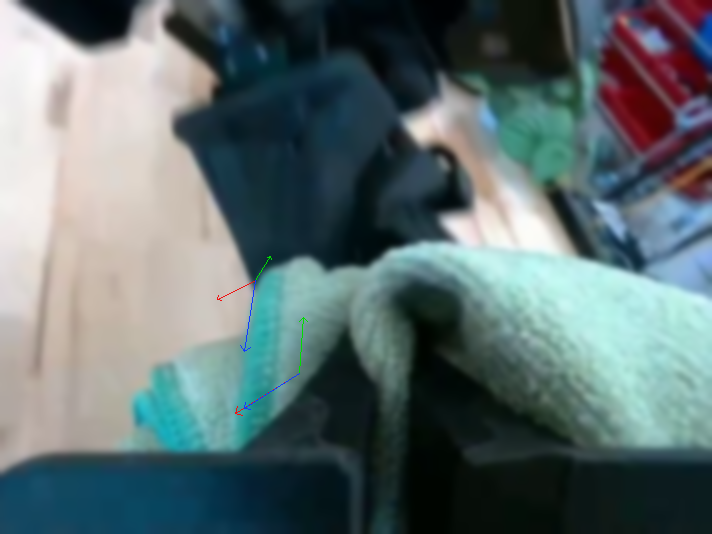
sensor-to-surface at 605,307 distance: 7.7 cm
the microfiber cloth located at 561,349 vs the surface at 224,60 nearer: The microfiber cloth located at 561,349
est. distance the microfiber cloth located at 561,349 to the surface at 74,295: 19.6 cm
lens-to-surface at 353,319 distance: 8.1 cm
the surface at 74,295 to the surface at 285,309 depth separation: 10.3 cm
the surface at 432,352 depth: 8.7 cm
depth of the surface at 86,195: 22.5 cm
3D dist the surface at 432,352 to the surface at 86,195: 20.6 cm
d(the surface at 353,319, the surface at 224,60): 9.0 cm
